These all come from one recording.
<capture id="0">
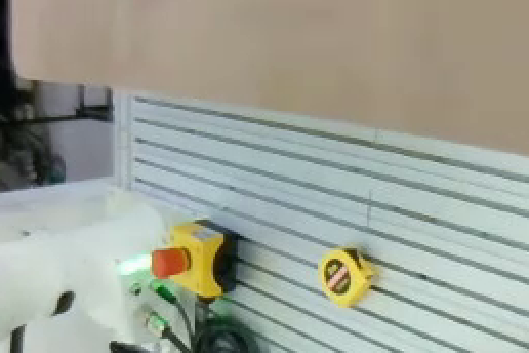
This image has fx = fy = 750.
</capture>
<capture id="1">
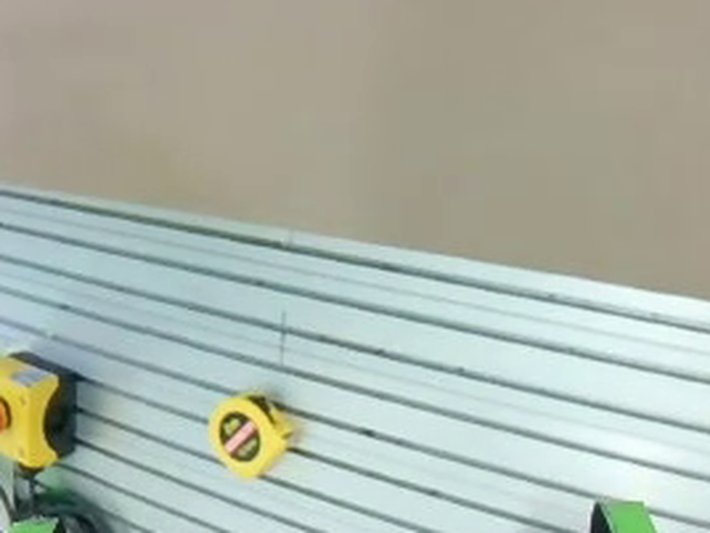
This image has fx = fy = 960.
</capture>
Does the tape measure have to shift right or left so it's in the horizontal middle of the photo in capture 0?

Left

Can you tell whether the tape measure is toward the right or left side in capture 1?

Left

